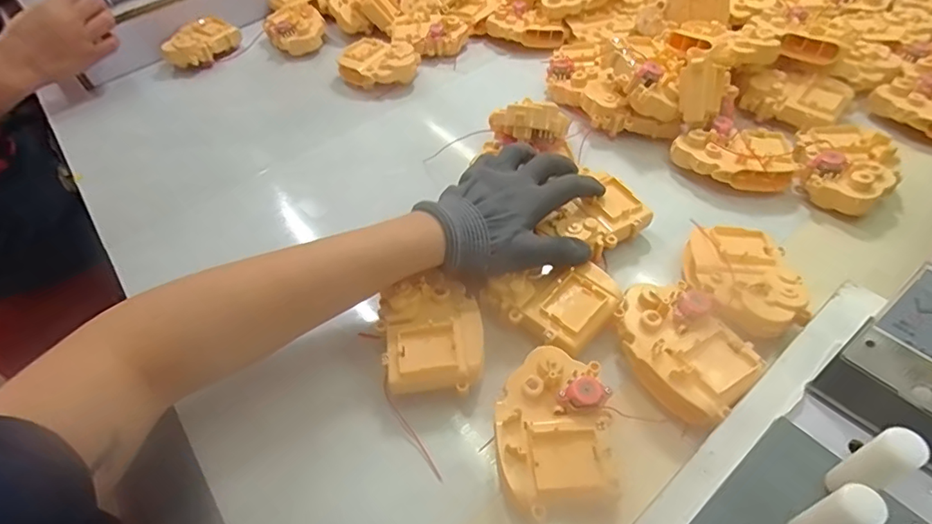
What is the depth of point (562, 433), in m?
0.297
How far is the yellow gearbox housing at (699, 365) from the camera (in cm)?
34.6
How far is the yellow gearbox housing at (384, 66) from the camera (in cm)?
62.5
